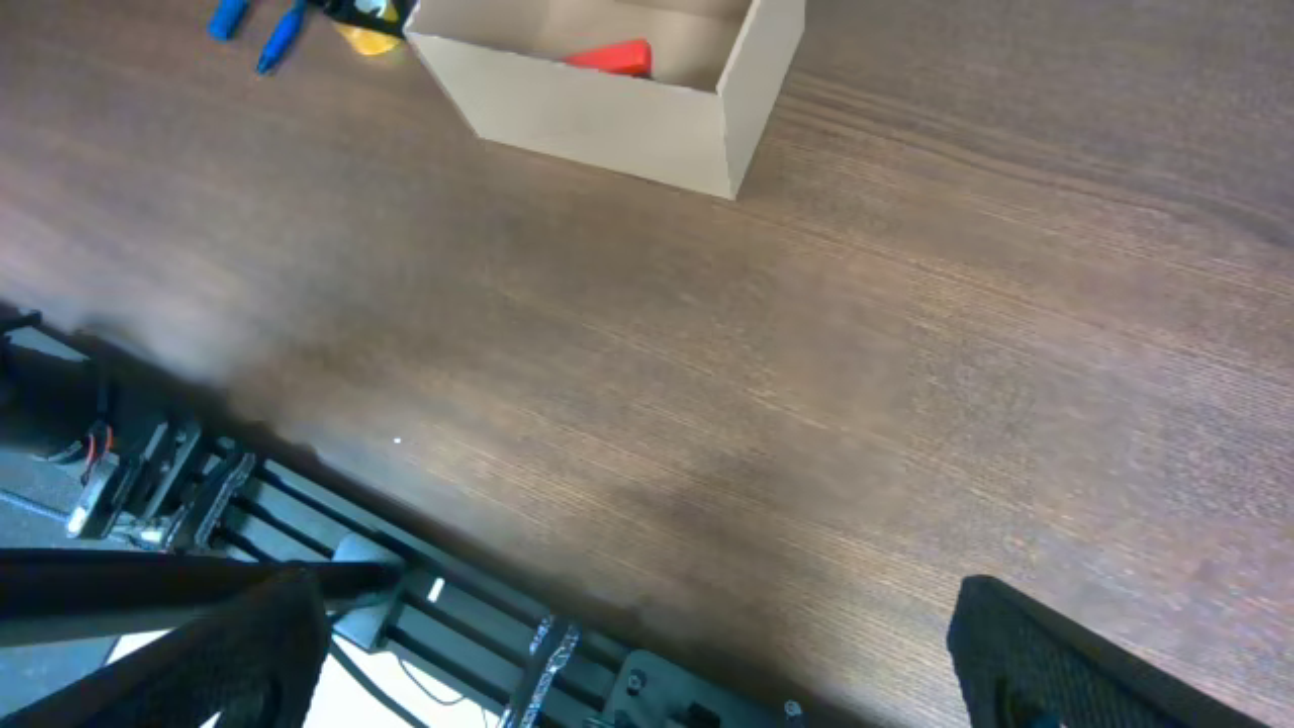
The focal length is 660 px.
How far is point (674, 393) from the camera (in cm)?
38.0
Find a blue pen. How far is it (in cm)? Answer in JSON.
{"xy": [286, 43], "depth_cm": 52.8}
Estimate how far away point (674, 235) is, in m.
0.409
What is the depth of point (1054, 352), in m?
0.343
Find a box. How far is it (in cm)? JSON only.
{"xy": [668, 128], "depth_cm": 37.0}
